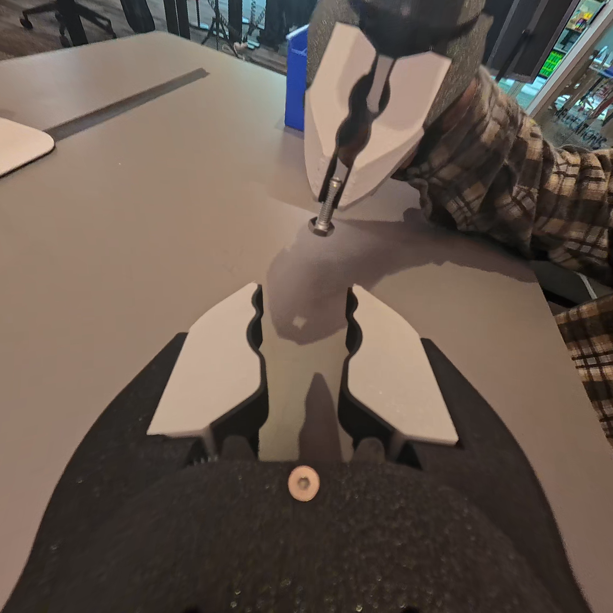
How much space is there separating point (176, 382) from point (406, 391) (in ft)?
0.214

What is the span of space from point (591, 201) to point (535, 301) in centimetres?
10.9

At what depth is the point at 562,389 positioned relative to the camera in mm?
231

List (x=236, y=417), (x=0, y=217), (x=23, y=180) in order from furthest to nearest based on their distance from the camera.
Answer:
(x=23, y=180) > (x=0, y=217) > (x=236, y=417)

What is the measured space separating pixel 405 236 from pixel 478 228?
83mm

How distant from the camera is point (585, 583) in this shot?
0.151 meters

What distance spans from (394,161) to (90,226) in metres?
0.248

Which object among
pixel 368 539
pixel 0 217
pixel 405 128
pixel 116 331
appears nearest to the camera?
pixel 368 539

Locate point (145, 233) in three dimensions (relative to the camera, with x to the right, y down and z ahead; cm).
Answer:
(-14.4, -6.5, 23.0)

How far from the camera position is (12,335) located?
0.160 m

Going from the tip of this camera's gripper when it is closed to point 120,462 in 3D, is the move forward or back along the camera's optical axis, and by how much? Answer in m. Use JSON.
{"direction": "back", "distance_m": 0.088}

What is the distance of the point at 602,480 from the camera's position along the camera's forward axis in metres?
0.189

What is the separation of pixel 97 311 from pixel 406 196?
38.5 cm

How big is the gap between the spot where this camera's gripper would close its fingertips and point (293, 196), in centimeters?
21.2

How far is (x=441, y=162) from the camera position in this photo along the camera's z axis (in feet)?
0.796

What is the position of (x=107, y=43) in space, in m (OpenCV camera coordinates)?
(-0.354, -0.468, 0.458)

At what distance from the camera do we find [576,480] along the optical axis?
18.5 centimetres

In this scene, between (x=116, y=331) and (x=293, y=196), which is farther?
(x=293, y=196)

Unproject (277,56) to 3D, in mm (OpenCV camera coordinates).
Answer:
(-367, -3144, 3232)

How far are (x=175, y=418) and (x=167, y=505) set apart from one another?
0.070 feet

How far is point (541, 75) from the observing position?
3.926 m

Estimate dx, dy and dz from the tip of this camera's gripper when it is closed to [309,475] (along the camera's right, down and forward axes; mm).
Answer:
(1, 44, -92)

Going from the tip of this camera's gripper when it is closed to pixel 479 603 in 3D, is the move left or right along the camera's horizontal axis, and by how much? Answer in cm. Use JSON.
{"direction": "right", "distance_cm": 2.6}

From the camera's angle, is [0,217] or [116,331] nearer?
[116,331]

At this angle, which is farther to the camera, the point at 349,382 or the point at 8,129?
the point at 8,129

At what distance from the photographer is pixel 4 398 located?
0.142m

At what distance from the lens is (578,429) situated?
0.690 feet
